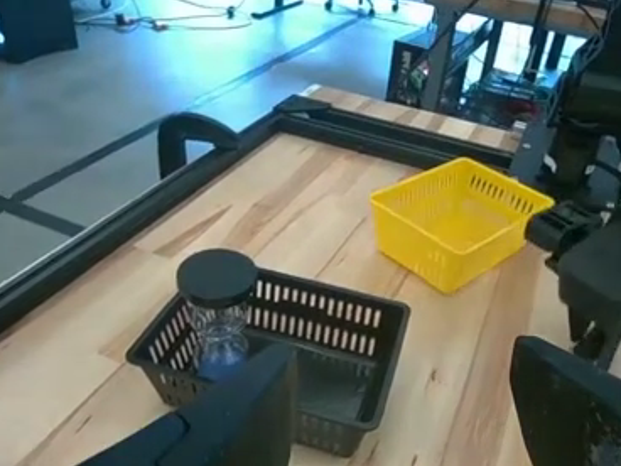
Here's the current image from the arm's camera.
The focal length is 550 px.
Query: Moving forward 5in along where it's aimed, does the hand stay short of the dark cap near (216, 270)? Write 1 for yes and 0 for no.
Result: 1
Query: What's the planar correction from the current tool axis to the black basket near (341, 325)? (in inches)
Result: It's 1.0in to the left and 4.8in down in the gripper's frame.
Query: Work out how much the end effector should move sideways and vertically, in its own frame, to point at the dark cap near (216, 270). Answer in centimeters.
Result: To center the dark cap near (216, 270) on the tool axis, the gripper moves 9.5cm to the left and 5.6cm down.
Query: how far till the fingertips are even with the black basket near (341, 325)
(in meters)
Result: About 0.264m.
